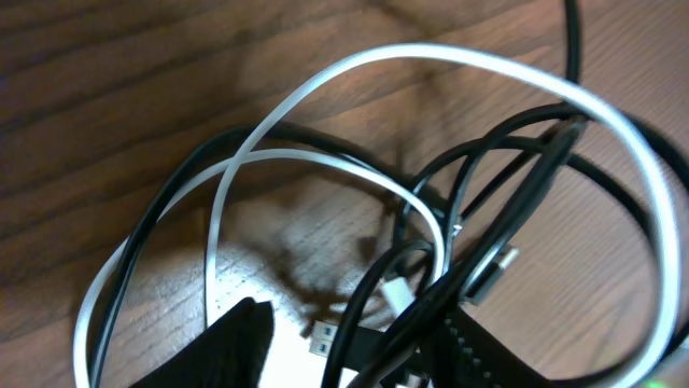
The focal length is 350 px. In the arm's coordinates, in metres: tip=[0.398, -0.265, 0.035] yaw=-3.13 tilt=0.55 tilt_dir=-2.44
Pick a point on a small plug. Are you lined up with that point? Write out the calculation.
Small plug: pixel (322, 336)
Where the gripper would land: (298, 272)
Error right in the image ≈ 0.009 m
Error up in the image ≈ -0.027 m
Image right, in the arm's axes = (cos(yaw), sin(yaw)) = (cos(-3.13), sin(-3.13)) = (-1.000, -0.012)
Image up, in the arm's axes = (-sin(yaw), cos(yaw)) = (0.012, -1.000)
Move = error right × image right + error up × image up = 0.009 × (-1.000, -0.012) + (-0.027) × (0.012, -1.000) = (-0.009, 0.027) m
New position = tip + move = (0.398, -0.265) + (-0.009, 0.027) = (0.389, -0.238) m
Distance to move = √((-0.009)² + 0.027²) = 0.028 m
Lined up (within 0.02 m)? 0.028 ≥ 0.02, so no
